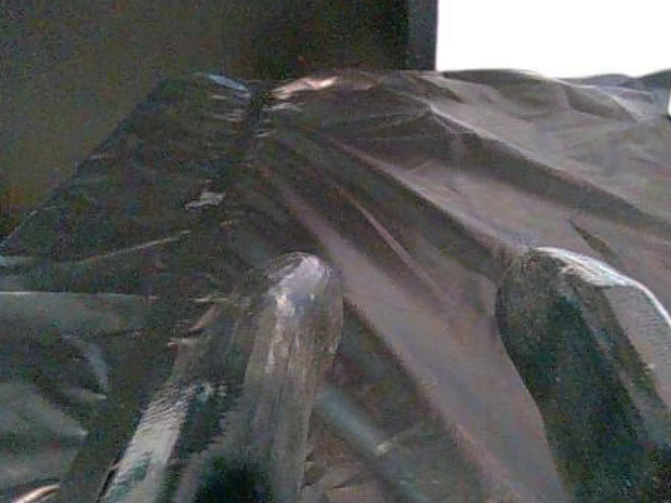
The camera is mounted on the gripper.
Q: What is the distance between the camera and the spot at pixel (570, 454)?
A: 0.075 m
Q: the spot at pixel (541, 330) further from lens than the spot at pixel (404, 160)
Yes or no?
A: No
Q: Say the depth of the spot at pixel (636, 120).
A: 0.476 m
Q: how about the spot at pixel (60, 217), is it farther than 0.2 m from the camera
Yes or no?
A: Yes
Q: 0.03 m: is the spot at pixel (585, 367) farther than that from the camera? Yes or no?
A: Yes
